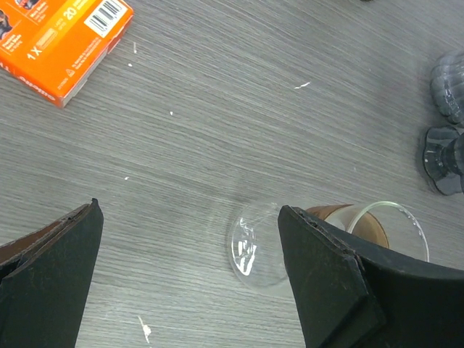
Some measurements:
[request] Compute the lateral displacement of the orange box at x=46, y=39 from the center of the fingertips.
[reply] Left 111 mm
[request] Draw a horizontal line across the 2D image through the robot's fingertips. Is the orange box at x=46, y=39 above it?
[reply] Yes
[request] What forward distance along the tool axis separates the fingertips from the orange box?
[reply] About 146 mm
